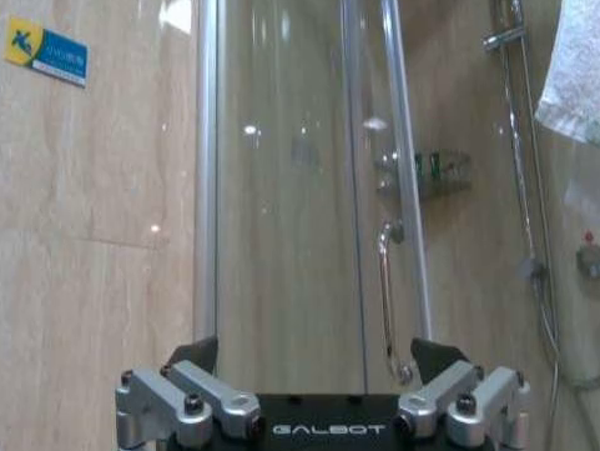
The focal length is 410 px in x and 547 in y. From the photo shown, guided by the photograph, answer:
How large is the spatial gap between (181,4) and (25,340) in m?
0.60

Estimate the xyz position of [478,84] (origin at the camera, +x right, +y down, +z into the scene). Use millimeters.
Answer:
(541, -322, 1227)

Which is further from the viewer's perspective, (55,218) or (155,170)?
(155,170)

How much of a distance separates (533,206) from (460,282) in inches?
10.34

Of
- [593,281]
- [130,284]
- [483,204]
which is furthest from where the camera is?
[483,204]

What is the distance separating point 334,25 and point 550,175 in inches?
29.11

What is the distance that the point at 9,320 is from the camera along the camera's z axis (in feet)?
1.98

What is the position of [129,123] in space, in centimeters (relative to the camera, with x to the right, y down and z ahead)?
(-33.2, -15.0, 77.8)

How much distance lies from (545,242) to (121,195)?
3.354 feet

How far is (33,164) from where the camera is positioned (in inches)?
25.78

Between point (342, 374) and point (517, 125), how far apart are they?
2.834ft

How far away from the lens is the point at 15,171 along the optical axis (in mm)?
636

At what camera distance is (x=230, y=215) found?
82.6 centimetres

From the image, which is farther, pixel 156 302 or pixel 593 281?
pixel 593 281

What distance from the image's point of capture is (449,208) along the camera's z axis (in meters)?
1.29

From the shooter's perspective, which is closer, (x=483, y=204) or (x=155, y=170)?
(x=155, y=170)

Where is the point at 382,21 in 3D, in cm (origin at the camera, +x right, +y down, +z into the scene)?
(12.1, -22.5, 59.2)

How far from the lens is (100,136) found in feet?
2.42

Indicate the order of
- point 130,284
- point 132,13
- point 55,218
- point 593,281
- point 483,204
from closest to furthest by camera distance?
point 55,218 → point 130,284 → point 132,13 → point 593,281 → point 483,204

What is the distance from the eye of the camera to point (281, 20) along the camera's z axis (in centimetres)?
80.5

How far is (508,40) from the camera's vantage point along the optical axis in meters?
1.12

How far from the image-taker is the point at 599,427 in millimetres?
943

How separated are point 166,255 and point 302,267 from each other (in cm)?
29.9
